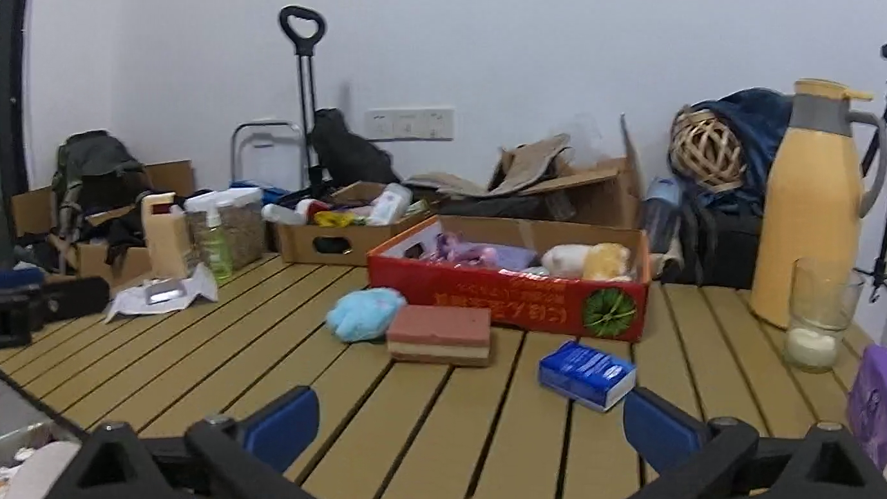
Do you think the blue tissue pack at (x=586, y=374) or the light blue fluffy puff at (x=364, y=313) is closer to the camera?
blue tissue pack
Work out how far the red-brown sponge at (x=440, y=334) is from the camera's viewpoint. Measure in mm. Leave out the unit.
460
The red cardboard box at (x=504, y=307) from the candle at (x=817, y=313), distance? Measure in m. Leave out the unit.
0.341
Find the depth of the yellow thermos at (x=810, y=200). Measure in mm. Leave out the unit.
450
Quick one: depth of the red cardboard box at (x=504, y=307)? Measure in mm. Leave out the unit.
526
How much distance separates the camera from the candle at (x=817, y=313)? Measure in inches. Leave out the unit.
15.6
